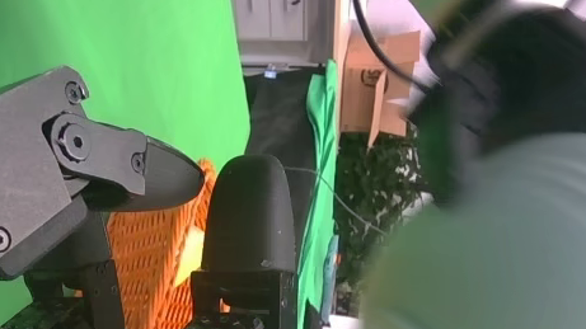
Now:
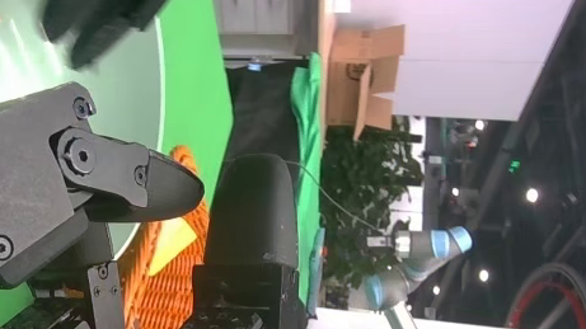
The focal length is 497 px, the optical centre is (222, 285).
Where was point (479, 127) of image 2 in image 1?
hidden
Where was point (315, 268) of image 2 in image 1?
[329, 275]
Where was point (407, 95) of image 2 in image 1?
hidden
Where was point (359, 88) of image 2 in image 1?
[374, 94]
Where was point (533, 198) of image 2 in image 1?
hidden
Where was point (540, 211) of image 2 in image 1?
hidden
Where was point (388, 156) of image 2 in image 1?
[401, 162]
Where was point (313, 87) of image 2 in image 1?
[329, 94]
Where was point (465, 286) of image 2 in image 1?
hidden
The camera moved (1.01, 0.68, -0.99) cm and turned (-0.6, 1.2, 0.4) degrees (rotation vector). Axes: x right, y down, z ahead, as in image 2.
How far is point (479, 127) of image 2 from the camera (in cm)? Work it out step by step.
Same point in image 1: hidden, so can't triangulate
Depth by eye ≈ 515.8 cm
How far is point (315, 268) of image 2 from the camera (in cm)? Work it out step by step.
Same point in image 1: (329, 275)
Lens distortion: small
Without the rotation = (329, 275) rotated by (0.6, -1.2, -0.4) degrees = (318, 269)
Parallax in x = 318 - 315 = 3 px, too small to triangulate
Depth by eye ≈ 182.2 cm
